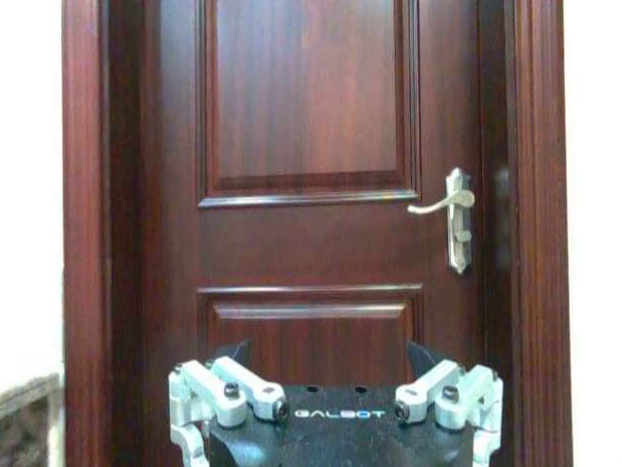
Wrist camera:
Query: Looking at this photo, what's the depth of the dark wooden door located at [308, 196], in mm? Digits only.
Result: 636
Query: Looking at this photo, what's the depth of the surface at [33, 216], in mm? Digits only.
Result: 568
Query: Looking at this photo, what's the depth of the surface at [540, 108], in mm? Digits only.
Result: 509
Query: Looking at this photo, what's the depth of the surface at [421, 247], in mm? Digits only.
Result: 618
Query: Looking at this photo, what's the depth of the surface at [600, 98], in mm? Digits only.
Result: 504
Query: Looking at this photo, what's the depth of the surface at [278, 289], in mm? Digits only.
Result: 638
